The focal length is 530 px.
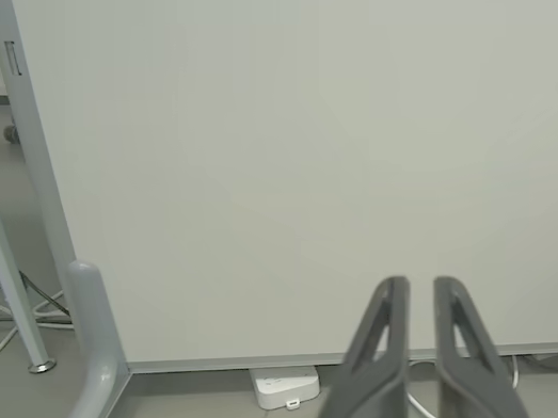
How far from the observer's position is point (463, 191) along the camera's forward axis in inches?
25.49

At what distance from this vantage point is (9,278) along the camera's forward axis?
913 mm

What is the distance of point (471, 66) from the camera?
23.19 inches

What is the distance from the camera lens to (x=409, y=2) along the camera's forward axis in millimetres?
576

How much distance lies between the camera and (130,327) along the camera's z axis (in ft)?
2.604

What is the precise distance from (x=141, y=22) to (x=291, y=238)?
0.958ft

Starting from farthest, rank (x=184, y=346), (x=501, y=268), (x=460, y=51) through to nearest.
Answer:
(x=184, y=346) → (x=501, y=268) → (x=460, y=51)

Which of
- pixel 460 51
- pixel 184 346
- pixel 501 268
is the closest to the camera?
pixel 460 51

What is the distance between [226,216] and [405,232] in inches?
9.02

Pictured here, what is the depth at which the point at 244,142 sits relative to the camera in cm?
66.5

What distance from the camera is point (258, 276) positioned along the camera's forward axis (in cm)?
73.5

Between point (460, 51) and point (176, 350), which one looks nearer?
point (460, 51)

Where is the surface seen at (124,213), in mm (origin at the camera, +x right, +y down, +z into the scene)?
(-183, 8, 724)

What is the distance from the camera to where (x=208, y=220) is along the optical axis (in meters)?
0.713

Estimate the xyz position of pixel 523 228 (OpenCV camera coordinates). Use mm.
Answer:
(325, 23, 653)

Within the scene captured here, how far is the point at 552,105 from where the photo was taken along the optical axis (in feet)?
1.927

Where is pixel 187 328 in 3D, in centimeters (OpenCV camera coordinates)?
(-12.3, 16.9, 78.3)

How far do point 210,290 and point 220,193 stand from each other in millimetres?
144

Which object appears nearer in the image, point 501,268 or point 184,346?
point 501,268

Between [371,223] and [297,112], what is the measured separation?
167 mm

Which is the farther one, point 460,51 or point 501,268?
point 501,268

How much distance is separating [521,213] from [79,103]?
0.546 metres

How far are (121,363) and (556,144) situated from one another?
2.192ft
